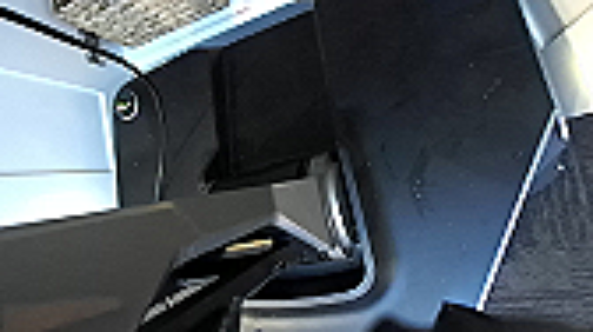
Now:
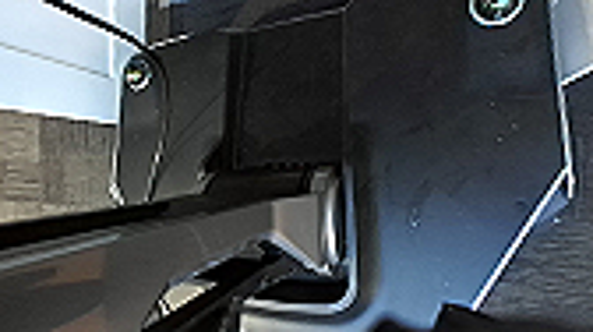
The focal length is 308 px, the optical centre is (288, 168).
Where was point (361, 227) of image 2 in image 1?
[367, 208]
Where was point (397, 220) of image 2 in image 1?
[402, 194]
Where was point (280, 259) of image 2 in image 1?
[289, 245]
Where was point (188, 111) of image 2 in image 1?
[181, 130]
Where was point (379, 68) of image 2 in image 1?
[356, 53]
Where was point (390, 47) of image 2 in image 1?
[362, 31]
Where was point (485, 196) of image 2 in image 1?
[482, 153]
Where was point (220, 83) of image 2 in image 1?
[207, 97]
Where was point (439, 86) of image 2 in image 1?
[416, 57]
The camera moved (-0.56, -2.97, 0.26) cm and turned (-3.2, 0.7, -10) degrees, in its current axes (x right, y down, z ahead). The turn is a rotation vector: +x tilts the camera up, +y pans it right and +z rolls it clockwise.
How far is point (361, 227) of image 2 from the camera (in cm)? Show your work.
Match in image 1: (367, 208)
Lens distortion: small
Without the rotation = (367, 208) rotated by (3.2, -0.7, 10) degrees = (356, 203)
Shift in y = 203 - 227 = -24 px
Pixels from centre = 203 - 168 = 35 px
Depth = (focal length * move down - pixels from centre * move ahead) / shift = (308 * (-2.97) - 35 * 0.26) / (-24) = (-914.76 - 9.1) / (-24) = -923.86 / (-24) = 38.5 cm
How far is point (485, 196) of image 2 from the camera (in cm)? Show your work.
Match in image 1: (482, 153)
Lens distortion: small
Without the rotation = (482, 153) rotated by (3.2, -0.7, 10) degrees = (478, 169)
Shift in y = 169 - 196 = -27 px
Pixels from centre = 169 - 168 = 1 px
Depth = (focal length * move down - pixels from centre * move ahead) / shift = (308 * (-2.97) - 1 * 0.26) / (-27) = (-914.76 - 0.26) / (-27) = -915.02 / (-27) = 33.9 cm
